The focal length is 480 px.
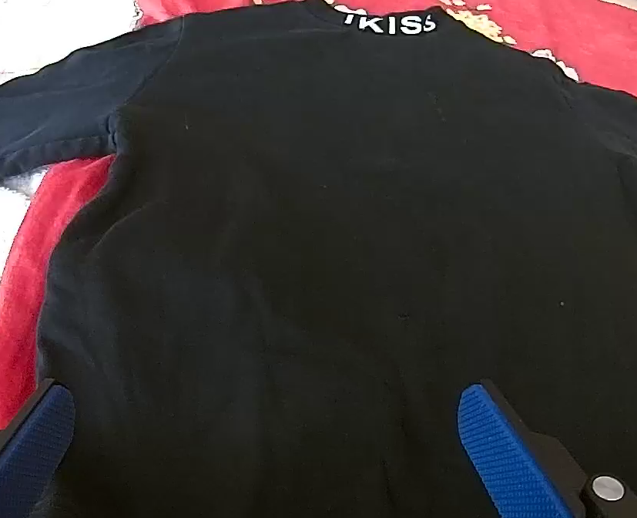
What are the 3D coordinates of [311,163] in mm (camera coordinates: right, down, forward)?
(-4, -60, 296)

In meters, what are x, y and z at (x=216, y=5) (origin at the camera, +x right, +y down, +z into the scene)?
(-0.094, -0.248, 0.408)

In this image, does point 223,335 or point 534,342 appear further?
point 534,342

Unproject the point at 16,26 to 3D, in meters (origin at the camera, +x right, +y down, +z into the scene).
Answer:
(-0.330, -0.264, 0.405)

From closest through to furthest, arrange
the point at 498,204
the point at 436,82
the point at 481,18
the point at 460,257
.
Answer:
the point at 460,257 → the point at 498,204 → the point at 436,82 → the point at 481,18

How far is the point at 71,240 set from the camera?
22.0cm

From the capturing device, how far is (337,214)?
0.276m

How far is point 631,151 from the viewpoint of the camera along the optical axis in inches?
13.83

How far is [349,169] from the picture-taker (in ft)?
0.981

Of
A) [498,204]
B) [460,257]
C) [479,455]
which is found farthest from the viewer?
[498,204]

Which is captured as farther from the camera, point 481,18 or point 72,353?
point 481,18

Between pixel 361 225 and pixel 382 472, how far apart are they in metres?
0.138

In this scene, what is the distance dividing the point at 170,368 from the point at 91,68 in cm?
27.2

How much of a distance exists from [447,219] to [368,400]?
12.7cm

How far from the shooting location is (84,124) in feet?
0.976

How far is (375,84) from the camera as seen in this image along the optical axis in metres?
0.355

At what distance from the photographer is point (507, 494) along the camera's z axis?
0.086 m

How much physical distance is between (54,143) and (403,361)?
0.870 feet

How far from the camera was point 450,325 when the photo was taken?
0.807 ft

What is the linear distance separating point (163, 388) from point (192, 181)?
0.405 feet

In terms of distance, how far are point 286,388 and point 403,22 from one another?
0.357m

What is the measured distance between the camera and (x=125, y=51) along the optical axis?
13.60 inches

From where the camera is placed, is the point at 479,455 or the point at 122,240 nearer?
the point at 479,455
